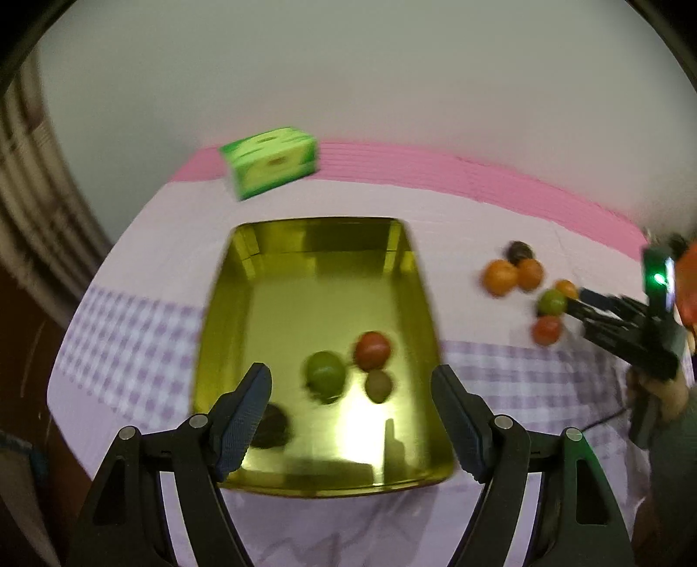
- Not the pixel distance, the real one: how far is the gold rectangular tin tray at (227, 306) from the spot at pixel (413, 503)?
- Just about 232 millimetres.
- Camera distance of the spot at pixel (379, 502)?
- Around 157 millimetres.
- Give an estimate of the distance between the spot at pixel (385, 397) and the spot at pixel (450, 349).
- Just about 76 millimetres.
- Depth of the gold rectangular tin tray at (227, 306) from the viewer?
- That's 230 millimetres.
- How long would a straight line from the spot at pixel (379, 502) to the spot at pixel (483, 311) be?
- That's roughly 207 millimetres.
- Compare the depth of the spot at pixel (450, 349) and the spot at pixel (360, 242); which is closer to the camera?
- It looks like the spot at pixel (450, 349) is nearer.
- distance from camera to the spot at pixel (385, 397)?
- Roughly 206 millimetres.
